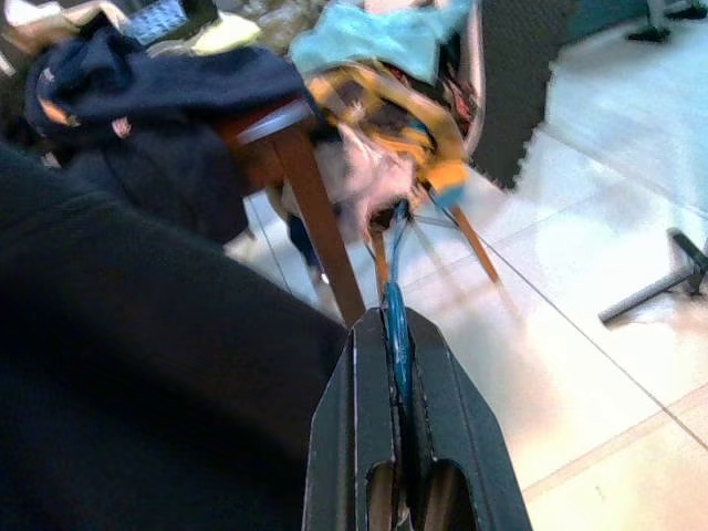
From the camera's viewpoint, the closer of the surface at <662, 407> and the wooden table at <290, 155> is the wooden table at <290, 155>.
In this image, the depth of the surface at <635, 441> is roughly 76.1 cm.
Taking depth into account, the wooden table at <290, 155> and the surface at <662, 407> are 78.1 cm apart.
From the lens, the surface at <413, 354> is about 8.6 cm away.
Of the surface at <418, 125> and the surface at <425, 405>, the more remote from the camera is the surface at <418, 125>.
